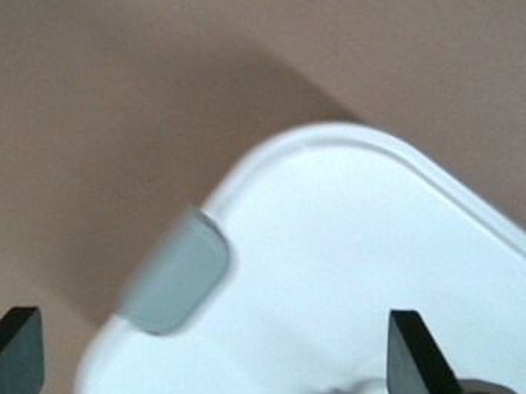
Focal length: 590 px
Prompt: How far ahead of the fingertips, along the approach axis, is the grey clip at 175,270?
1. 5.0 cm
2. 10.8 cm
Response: 2

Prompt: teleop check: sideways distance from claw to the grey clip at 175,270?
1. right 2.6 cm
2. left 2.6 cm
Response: 2

